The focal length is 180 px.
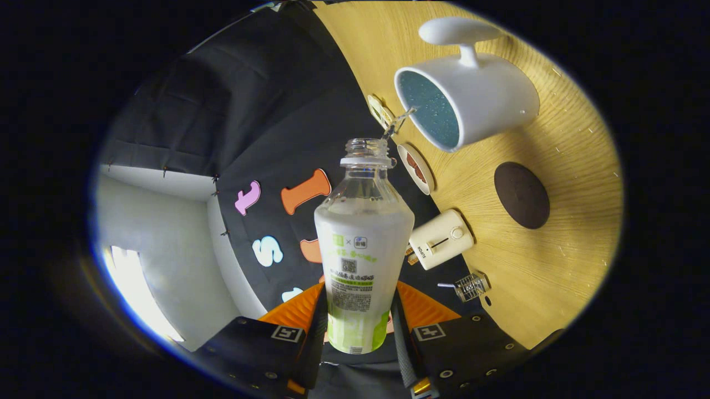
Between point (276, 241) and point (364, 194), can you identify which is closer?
point (364, 194)

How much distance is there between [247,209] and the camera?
108.2cm

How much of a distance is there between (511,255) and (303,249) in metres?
0.858

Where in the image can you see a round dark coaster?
[521, 195]

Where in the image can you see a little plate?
(416,168)

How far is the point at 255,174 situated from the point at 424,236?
1.135 m

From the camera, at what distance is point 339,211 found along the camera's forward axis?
9.1 cm

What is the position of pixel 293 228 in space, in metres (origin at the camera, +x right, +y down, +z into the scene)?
(-0.352, 0.131, 0.903)

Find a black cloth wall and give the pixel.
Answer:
[233,111]

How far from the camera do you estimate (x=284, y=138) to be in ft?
3.290

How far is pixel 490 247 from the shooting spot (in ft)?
0.980

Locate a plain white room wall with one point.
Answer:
[161, 249]

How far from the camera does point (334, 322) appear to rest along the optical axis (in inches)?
4.35

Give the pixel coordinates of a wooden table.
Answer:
(560, 233)

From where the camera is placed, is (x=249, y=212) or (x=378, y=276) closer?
(x=378, y=276)

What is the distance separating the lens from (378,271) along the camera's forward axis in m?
0.094

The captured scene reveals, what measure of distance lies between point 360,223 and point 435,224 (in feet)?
1.207

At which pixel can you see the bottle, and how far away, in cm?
(363, 244), 8.7 cm

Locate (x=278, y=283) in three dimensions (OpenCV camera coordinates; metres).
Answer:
(-0.498, 0.538, 0.938)

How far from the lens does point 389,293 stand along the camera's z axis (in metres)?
0.105

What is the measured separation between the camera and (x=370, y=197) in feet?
0.311

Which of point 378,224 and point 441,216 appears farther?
point 441,216

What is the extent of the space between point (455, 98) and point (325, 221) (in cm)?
9.0
